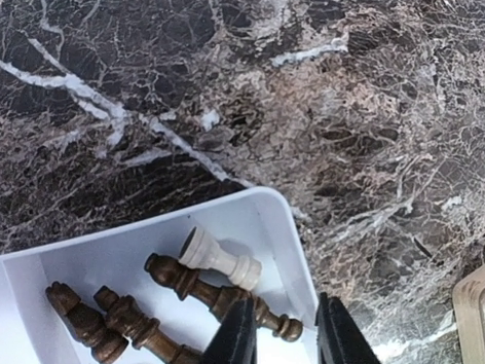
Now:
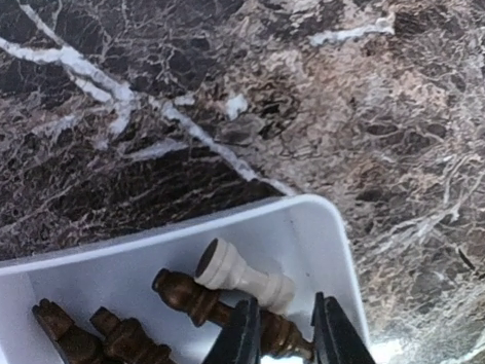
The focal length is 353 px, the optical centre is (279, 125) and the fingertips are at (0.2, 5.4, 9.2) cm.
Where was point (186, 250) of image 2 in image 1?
[171, 236]
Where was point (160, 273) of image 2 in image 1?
[151, 256]
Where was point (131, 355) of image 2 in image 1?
[127, 327]
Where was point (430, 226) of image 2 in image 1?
[384, 218]
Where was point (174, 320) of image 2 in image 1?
[162, 295]
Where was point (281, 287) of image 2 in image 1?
[249, 267]
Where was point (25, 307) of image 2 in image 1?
[39, 289]
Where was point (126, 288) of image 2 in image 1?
[124, 270]
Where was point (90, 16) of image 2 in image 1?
[88, 48]
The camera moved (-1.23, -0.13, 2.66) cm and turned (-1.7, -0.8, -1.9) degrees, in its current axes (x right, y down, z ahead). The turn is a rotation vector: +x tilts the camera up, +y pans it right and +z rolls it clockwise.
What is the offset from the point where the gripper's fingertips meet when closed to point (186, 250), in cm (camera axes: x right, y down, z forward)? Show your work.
Same point in image 1: (171, 236)
Lens distortion: large, but it has little effect on this depth
Without the rotation = (171, 236) rotated by (1.7, 0.8, 1.9) degrees = (174, 221)
Shift in y = 221 - 250 = -29 px
Pixels from centre = 221 - 125 = 96 px
Depth = (focal length × move down - pixels from centre × move ahead) / shift = (353 × (-0.13) - 96 × 2.66) / (-29) = (-45.89 - 255.36) / (-29) = -301.25 / (-29) = 10.4 cm
Right of the camera ≈ -2.9 cm
Down from the camera ≈ 3.9 cm
Offset = (right, down, depth) - fingertips = (-2.9, 3.9, 10.4) - (0.2, 5.4, 9.2) = (-3.1, -1.5, 1.2) cm
Between the fingers? no
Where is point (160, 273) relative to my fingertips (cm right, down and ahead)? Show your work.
Same point in image 1: (151, 256)
Lens distortion: large, but it has little effect on this depth
Without the rotation = (151, 256) rotated by (1.7, 0.8, 1.9) degrees = (154, 239)
Shift in y = 239 - 273 = -34 px
Pixels from centre = 239 - 125 = 114 px
Depth = (focal length × move down - pixels from centre × move ahead) / shift = (353 × (-0.13) - 114 × 2.66) / (-34) = (-45.89 - 303.24) / (-34) = -349.13 / (-34) = 10.3 cm
Right of the camera ≈ -3.8 cm
Down from the camera ≈ 4.8 cm
Offset = (right, down, depth) - fingertips = (-3.8, 4.8, 10.3) - (0.2, 5.4, 9.2) = (-4.0, -0.6, 1.1) cm
Between the fingers? maybe
